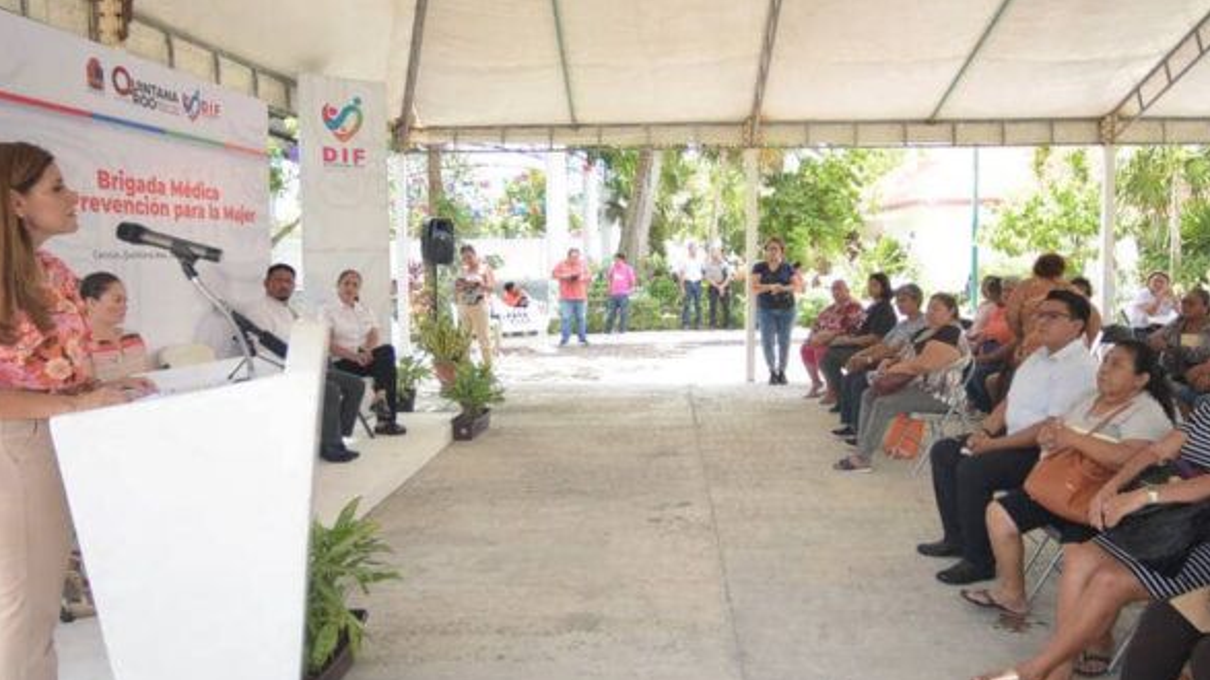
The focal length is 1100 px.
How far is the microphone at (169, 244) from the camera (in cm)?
370.3
